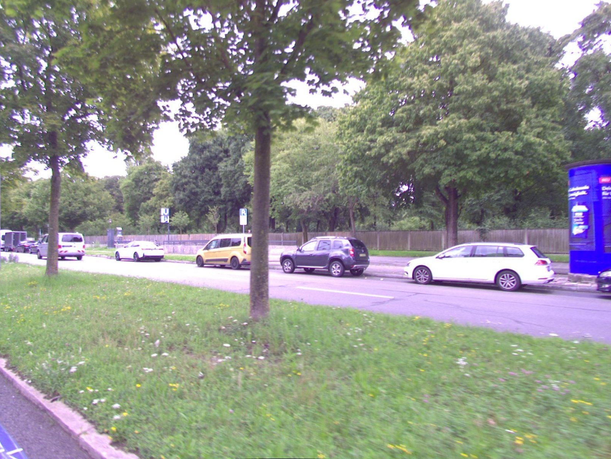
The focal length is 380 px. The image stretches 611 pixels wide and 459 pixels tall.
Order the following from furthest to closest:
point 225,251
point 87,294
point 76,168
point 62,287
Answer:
point 225,251
point 76,168
point 62,287
point 87,294

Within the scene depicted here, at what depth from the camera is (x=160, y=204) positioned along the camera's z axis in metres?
64.1

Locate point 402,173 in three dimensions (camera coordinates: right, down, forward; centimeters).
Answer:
(602, -339, 2402)

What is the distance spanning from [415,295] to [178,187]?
53519 millimetres

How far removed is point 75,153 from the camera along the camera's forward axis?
1029 centimetres

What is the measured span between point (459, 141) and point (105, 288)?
16.7m

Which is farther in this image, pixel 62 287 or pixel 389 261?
pixel 389 261

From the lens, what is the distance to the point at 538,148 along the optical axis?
16.1 m

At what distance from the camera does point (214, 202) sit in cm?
5722

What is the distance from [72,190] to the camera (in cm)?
5327

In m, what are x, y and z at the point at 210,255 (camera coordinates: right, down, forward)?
(-5.21, 1.40, 20.57)

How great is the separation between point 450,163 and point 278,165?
19.8 meters

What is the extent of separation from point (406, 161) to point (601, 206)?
8.09m

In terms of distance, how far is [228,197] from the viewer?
52.5 meters

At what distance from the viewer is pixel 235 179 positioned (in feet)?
163

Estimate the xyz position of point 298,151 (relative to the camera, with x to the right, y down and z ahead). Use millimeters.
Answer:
(-643, -6699, 33753)

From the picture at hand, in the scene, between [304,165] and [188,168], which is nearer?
[304,165]

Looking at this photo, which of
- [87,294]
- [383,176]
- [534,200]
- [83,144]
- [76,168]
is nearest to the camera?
[87,294]

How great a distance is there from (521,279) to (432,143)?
7533 mm

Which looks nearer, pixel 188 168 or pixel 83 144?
pixel 83 144

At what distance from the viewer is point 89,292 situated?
26.7ft

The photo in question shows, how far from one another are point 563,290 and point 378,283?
18.3ft

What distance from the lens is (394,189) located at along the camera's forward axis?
2668 centimetres
